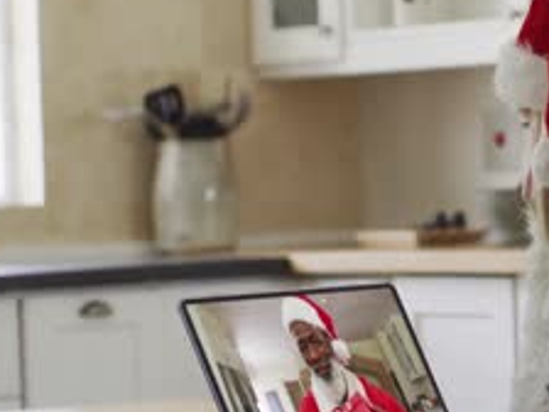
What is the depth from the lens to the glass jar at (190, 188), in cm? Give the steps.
Edge pixels: (195, 140), (195, 251)
Physical size across the line of sight ≈ 28.5 cm
Size in the image = 251 - 140 = 111 px
Focal length ≈ 2290 px
Depth = focal length · physical size / size in the image = 2290 · 28.5 / 111 = 588.0 cm
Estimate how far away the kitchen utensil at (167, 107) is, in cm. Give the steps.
Edge pixels: (142, 105), (186, 105)
Physical size across the line of sight ≈ 11.2 cm
Size in the image = 186 - 142 = 44 px
Depth = focal length · physical size / size in the image = 2290 · 11.2 / 44 = 582.9 cm
